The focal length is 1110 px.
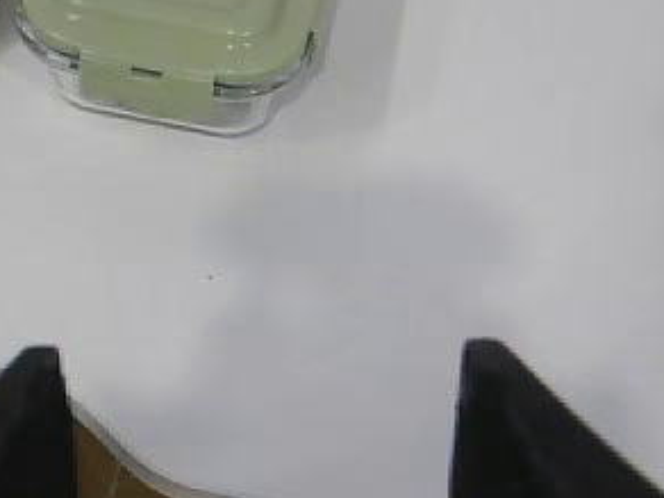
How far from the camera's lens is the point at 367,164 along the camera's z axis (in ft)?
1.340

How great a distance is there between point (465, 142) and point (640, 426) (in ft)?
0.391

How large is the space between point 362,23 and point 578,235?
121 millimetres

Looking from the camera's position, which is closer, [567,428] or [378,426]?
[567,428]

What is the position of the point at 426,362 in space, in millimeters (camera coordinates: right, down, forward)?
(31, 37, 371)

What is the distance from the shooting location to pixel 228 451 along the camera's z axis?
0.348m

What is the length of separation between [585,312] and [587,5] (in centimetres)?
14.3

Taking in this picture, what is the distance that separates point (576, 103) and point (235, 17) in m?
0.144

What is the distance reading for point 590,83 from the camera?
438mm

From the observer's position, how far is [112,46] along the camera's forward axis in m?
0.359

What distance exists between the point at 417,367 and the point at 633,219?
0.333 feet

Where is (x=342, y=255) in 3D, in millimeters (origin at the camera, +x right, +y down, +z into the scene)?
(3, 2, 388)

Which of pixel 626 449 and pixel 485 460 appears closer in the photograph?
pixel 485 460

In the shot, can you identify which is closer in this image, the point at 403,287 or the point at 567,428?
the point at 567,428

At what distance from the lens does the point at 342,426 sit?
14.04 inches

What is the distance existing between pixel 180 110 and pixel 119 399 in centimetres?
10.0

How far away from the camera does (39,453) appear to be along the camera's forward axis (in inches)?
3.98

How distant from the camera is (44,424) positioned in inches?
4.03

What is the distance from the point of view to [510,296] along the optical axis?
0.387 m

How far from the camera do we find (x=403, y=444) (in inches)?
14.00

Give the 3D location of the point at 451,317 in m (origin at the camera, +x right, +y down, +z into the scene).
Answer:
(0.040, 0.023, 0.380)
